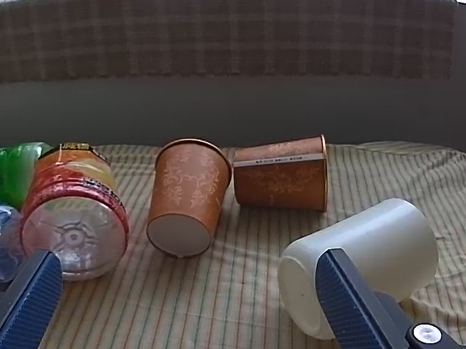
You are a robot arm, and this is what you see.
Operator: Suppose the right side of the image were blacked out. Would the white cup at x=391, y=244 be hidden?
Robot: Yes
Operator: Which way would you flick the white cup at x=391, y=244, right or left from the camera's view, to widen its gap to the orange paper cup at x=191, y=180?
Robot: Right
